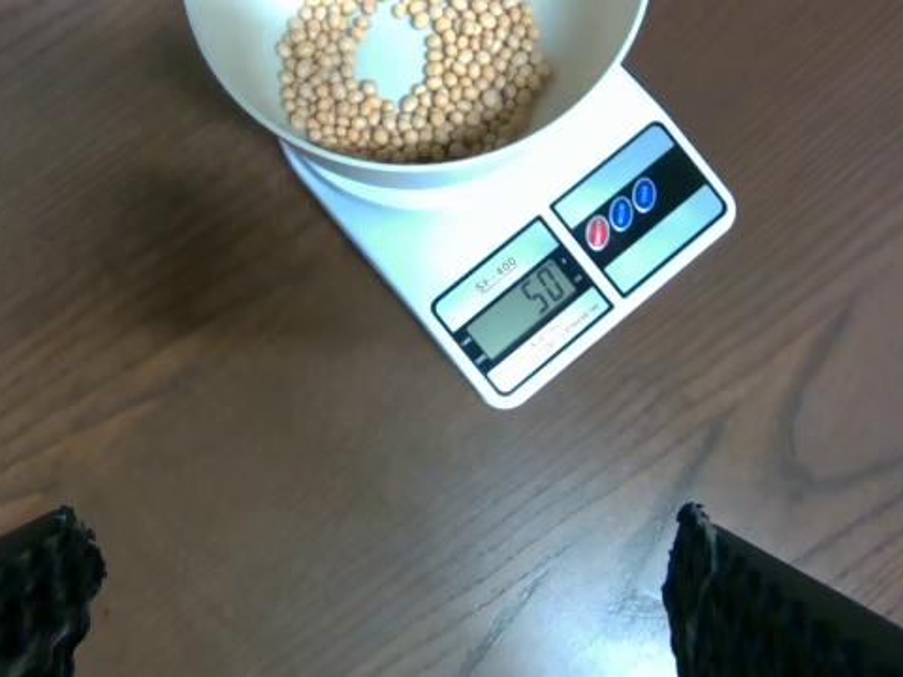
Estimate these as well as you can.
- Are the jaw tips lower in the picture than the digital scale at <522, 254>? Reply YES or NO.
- YES
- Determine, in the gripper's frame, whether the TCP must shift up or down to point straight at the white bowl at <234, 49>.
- up
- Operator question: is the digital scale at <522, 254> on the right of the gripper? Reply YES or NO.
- YES
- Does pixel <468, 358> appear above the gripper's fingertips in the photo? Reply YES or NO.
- YES
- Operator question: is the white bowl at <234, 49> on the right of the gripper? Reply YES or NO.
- NO
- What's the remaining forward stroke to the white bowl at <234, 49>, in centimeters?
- roughly 19.5 cm
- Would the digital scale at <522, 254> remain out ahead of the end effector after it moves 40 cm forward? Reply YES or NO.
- NO
